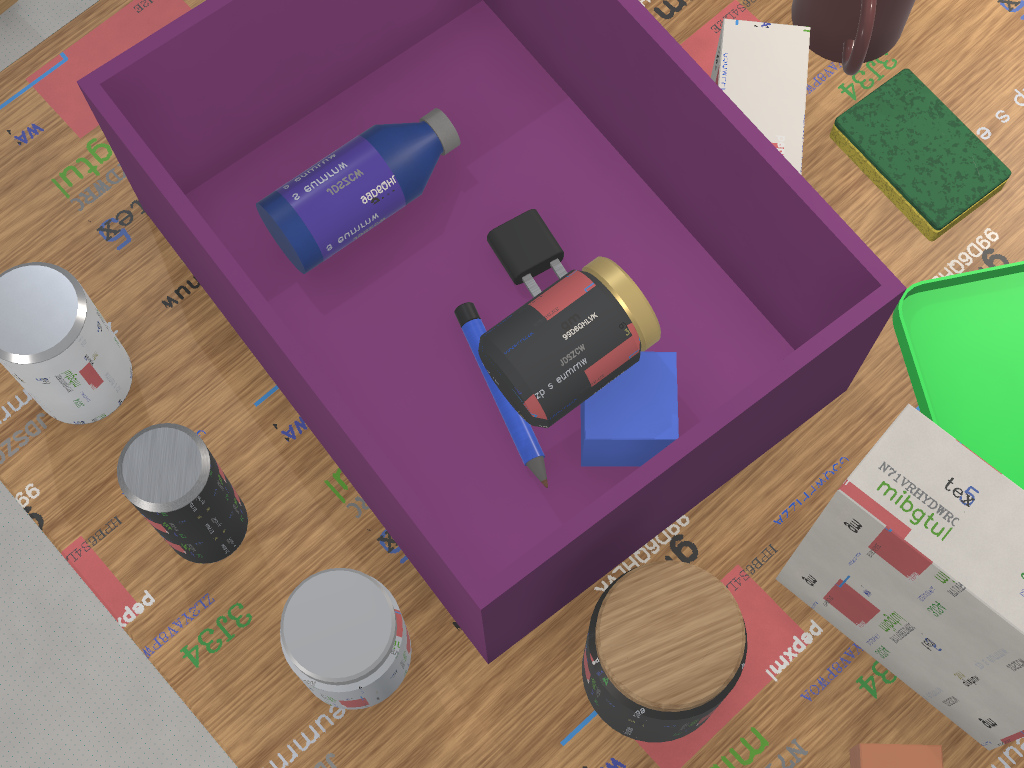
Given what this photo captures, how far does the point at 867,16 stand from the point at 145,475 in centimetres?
55.2

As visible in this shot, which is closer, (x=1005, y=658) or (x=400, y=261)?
(x=1005, y=658)

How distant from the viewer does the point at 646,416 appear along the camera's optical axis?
0.95m

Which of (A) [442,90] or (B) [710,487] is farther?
(A) [442,90]

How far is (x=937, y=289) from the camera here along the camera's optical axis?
103.9cm

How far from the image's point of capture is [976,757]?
0.94 meters

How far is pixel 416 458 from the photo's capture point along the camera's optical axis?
3.283 feet

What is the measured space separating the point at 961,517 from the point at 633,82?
0.36 metres

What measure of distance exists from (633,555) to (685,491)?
8.0 cm

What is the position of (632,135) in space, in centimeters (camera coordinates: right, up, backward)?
(8.2, 16.9, -103.5)

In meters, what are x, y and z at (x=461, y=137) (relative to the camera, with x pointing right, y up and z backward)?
(-0.036, 0.175, -1.081)

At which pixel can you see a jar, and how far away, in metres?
[569, 341], 0.893 metres

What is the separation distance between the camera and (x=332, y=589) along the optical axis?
876 mm

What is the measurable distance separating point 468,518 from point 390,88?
0.32 meters

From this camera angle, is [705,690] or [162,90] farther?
[162,90]

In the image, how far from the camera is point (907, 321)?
1.03m

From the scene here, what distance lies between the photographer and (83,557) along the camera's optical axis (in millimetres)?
983

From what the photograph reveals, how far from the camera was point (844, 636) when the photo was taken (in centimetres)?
96.2
